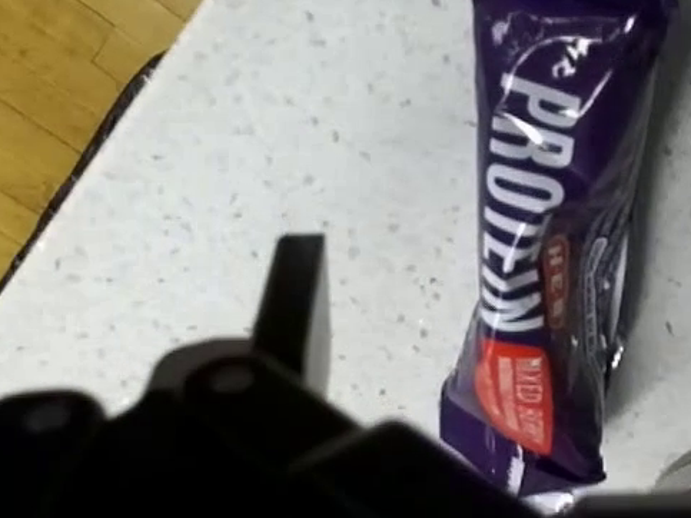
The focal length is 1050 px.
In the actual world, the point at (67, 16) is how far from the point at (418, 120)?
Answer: 40.0 in
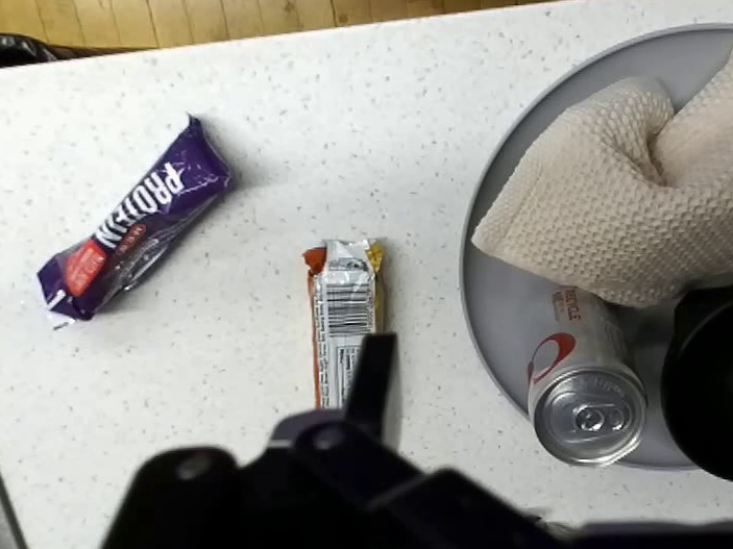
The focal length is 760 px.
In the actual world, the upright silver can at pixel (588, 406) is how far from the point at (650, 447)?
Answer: 5.1 in
